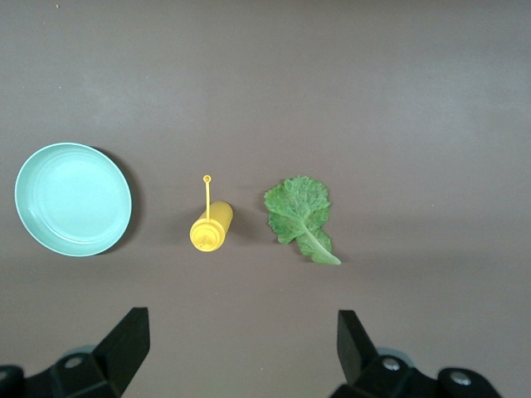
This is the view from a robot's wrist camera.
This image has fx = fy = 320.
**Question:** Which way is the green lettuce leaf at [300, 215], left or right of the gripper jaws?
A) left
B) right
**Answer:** B

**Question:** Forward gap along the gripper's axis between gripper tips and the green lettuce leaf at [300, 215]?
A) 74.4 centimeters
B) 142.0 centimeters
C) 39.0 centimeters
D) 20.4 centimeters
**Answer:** C

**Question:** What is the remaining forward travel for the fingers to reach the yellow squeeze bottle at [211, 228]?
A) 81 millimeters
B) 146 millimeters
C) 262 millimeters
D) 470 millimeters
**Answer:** C

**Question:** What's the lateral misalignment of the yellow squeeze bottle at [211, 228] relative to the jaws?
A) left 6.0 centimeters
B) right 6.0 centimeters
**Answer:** A

